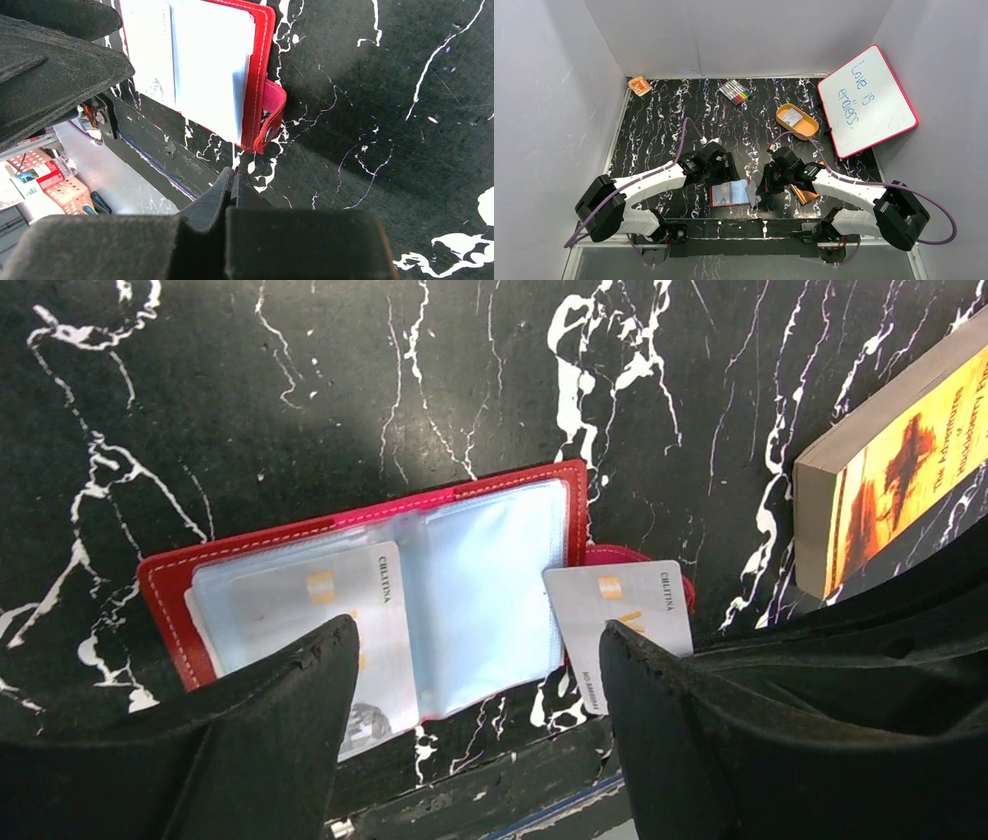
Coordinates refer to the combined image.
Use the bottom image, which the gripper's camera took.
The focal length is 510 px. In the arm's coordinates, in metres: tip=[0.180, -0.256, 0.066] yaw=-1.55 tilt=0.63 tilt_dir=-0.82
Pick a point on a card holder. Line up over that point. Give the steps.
Card holder: at (175, 590)
Spot straight below the gripper: (423, 568)
Gap right in the image: about -0.078 m
Gap up in the image: about 0.009 m (as if seen from straight overhead; perspective puts the point's pixel below the landing spot)
Image right, in the arm's axes = (cos(yaw), sin(yaw)) = (cos(-1.55), sin(-1.55)) = (0.021, -1.000)
Image up, in the arm's axes = (-sin(yaw), cos(yaw)) = (1.000, 0.021)
Move = gap right * image right + gap up * image up = -0.078 * (0.021, -1.000) + 0.009 * (1.000, 0.021) = (0.007, 0.078) m
Goal = tip + move = (0.180, -0.256) + (0.007, 0.078) = (0.187, -0.178) m
Length of the move = sqrt(0.007^2 + 0.078^2) = 0.078 m
Lined up already (within 0.02 m)? 0.078 >= 0.02, so no
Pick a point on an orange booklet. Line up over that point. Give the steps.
Orange booklet: at (898, 479)
Spot straight below the gripper: (423, 568)
Gap right in the image: about 0.298 m
Gap up in the image: about -0.006 m (as if seen from straight overhead; perspective puts the point's pixel above the landing spot)
Image right, in the arm's axes = (cos(yaw), sin(yaw)) = (cos(-1.55), sin(-1.55)) = (0.021, -1.000)
Image up, in the arm's axes = (-sin(yaw), cos(yaw)) = (1.000, 0.021)
Move = gap right * image right + gap up * image up = 0.298 * (0.021, -1.000) + (-0.006) * (1.000, 0.021) = (0.000, -0.298) m
Goal = tip + move = (0.180, -0.256) + (0.000, -0.298) = (0.180, -0.554) m
Length of the move = sqrt(0.000^2 + (-0.298)^2) = 0.298 m
Lined up already (within 0.02 m)? 0.298 >= 0.02, so no
